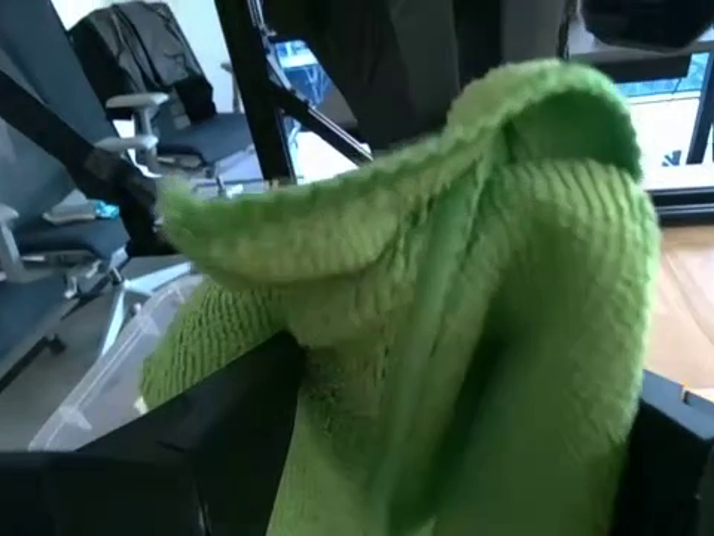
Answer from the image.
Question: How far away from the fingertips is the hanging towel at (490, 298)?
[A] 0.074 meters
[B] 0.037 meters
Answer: [B] 0.037 meters

